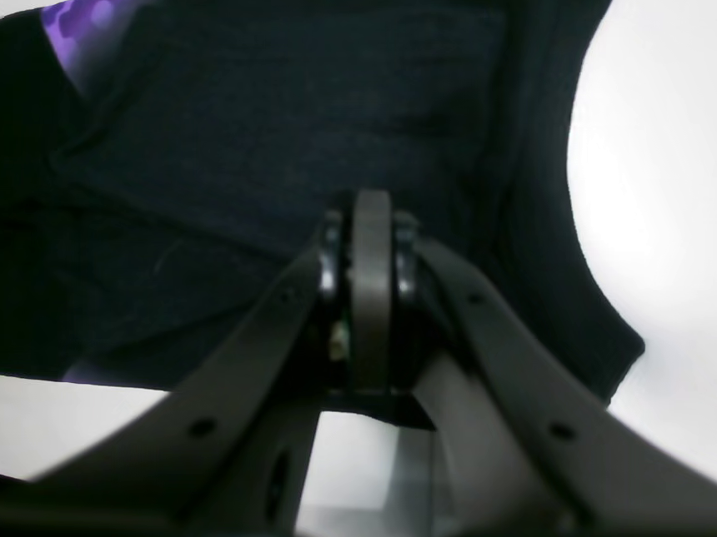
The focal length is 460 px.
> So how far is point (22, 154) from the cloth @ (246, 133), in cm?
13.9 cm.
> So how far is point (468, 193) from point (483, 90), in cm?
4.0 cm.
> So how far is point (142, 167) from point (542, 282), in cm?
19.2 cm.
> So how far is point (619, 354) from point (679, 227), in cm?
4.9 cm.
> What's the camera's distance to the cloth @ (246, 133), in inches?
8.2 in.
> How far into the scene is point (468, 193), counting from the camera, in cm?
17.7 cm.
